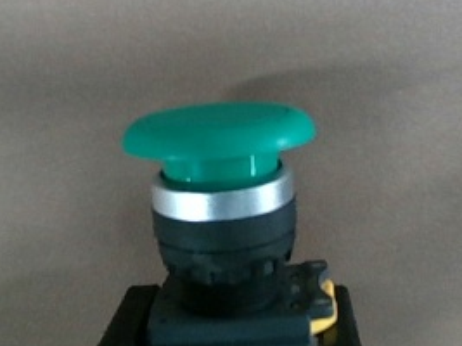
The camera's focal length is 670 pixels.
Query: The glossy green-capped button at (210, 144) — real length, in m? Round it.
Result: 0.03
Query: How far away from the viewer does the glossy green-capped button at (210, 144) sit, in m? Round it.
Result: 0.12
